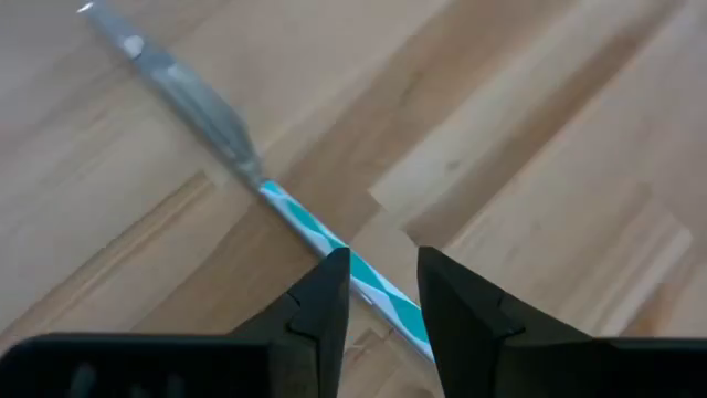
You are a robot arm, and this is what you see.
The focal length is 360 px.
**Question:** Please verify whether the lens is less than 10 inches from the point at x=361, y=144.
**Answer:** Yes.

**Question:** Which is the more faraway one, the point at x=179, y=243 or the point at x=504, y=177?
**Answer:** The point at x=504, y=177.

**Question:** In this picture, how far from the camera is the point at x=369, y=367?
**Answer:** 6 inches.

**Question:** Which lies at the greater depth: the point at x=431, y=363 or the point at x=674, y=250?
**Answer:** The point at x=674, y=250.

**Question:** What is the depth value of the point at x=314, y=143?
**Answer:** 6 inches.

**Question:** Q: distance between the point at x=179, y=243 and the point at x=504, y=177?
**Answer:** 6 inches.

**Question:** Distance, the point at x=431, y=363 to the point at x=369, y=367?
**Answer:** 1 inch.

